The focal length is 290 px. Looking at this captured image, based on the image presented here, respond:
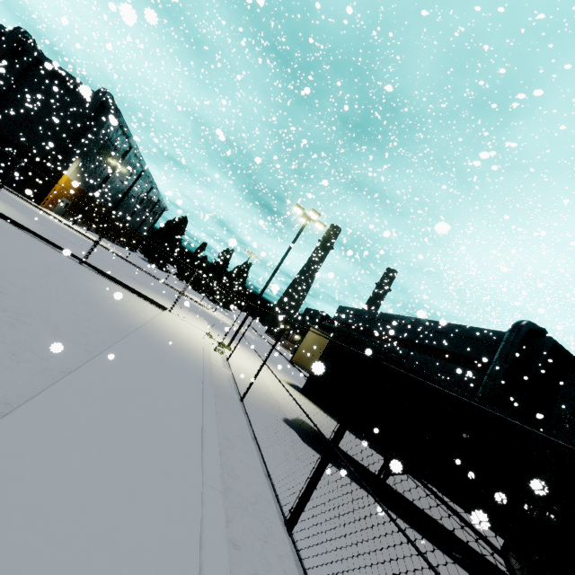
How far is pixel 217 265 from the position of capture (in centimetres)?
7150

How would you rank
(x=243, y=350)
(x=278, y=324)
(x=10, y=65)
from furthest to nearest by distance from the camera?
(x=278, y=324) > (x=10, y=65) > (x=243, y=350)

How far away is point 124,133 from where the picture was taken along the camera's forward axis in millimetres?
42156

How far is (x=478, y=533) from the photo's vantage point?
1066cm

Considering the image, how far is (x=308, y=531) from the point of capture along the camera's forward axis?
4.78 metres

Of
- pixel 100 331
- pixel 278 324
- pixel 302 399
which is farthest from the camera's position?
pixel 278 324

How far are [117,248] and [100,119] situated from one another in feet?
64.7

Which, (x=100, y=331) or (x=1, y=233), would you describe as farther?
(x=1, y=233)

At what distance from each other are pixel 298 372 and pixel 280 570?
1049 inches

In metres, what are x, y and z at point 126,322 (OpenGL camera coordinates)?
(-5.74, -1.23, -10.23)

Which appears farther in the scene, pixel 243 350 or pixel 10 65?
pixel 10 65

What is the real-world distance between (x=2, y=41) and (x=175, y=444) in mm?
51404

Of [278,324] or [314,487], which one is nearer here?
[314,487]

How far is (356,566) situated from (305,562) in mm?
1497

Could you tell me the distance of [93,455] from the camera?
3.46 metres

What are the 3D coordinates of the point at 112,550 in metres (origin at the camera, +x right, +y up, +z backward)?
(-1.55, -2.33, -2.55)

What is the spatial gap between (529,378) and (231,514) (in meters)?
21.4

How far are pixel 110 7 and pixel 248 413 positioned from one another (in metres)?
10.3

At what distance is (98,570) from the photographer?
2.34 metres

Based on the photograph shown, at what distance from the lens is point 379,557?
5.55 metres

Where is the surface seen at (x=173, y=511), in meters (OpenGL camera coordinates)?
(-1.33, -2.62, -3.36)

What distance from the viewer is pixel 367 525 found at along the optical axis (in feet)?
21.5

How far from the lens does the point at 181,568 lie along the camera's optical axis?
2.77 m
